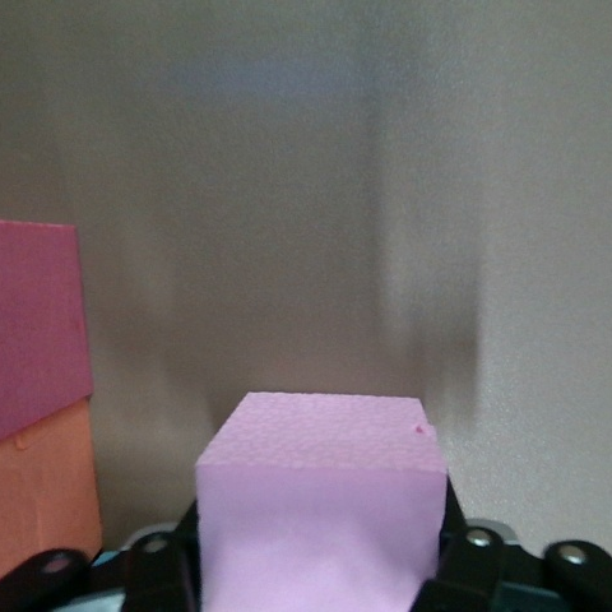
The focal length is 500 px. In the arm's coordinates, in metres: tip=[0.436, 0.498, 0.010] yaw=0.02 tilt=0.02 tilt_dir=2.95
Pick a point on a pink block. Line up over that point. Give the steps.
Pink block: at (321, 487)
Where the gripper would land: (329, 487)
Offset right in the image ≈ 0.002 m
Offset up in the image ≈ 0.022 m
Image right, in the arm's axes = (cos(yaw), sin(yaw)) = (cos(0.02), sin(0.02)) = (1.000, 0.020)
Image up, in the arm's axes = (-sin(yaw), cos(yaw)) = (-0.020, 1.000)
Move = offset right × image right + offset up × image up = 0.002 × (1.000, 0.020) + 0.022 × (-0.020, 1.000) = (0.002, 0.022) m
New position = tip + move = (0.436, 0.498) + (0.002, 0.022) = (0.438, 0.520) m
Distance to move = √(0.002² + 0.022²) = 0.022 m
Lined up before the move (within 0.02 m)? 0.022 ≥ 0.02, so no
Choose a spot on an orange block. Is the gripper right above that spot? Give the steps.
Orange block: at (23, 494)
Where the gripper would land: (329, 487)
Offset right in the image ≈ -0.086 m
Offset up in the image ≈ 0.010 m
Image right, in the arm's axes = (cos(yaw), sin(yaw)) = (cos(0.02), sin(0.02)) = (1.000, 0.020)
Image up, in the arm's axes = (-sin(yaw), cos(yaw)) = (-0.020, 1.000)
Move = offset right × image right + offset up × image up = -0.086 × (1.000, 0.020) + 0.010 × (-0.020, 1.000) = (-0.086, 0.008) m
New position = tip + move = (0.436, 0.498) + (-0.086, 0.008) = (0.350, 0.506) m
Distance to move = √((-0.086)² + 0.008²) = 0.086 m
Lined up (within 0.02 m)? 0.086 ≥ 0.02, so no
